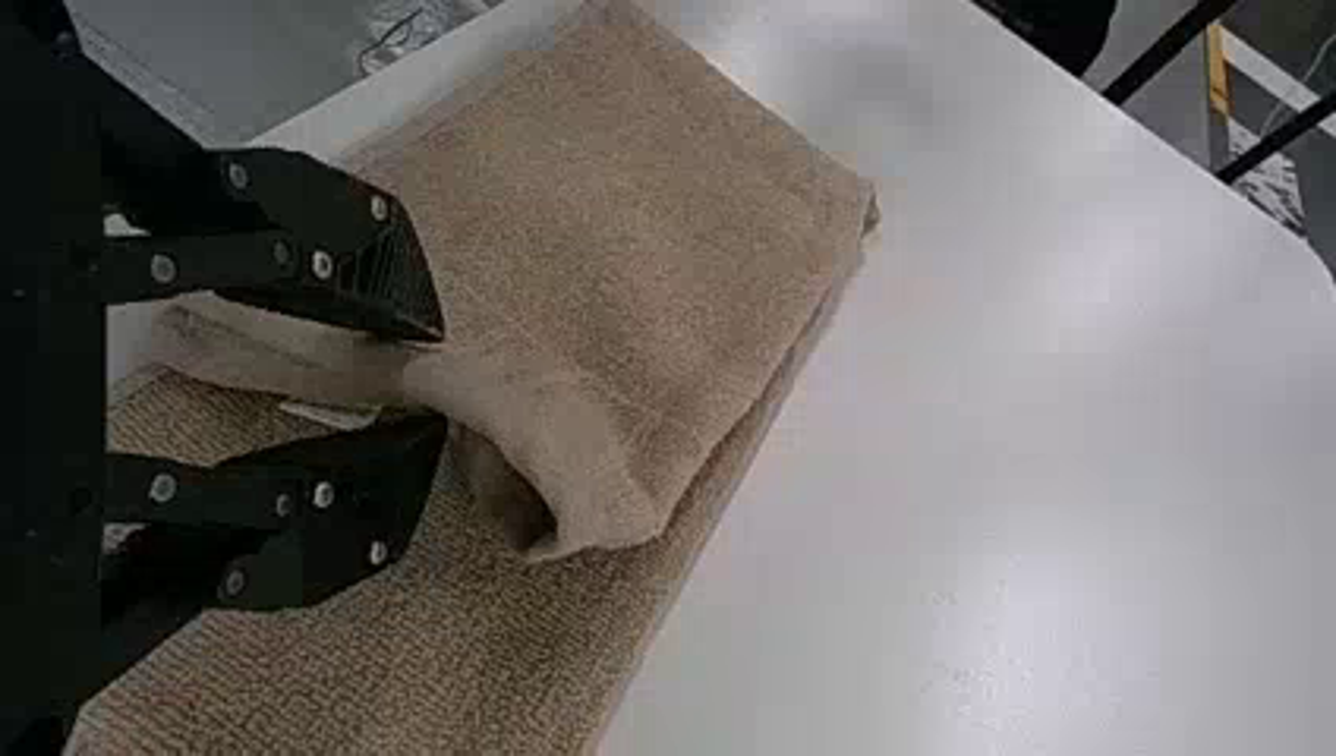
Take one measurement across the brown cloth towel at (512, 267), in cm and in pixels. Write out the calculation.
Real size ≈ 17.1 cm
Edge pixels: (360, 155), (730, 428)
Size in pixels = √((730 − 360)² + (428 − 155)²) = 460 px
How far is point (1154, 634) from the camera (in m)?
0.290
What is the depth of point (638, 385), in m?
0.246
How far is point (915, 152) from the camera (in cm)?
41.6
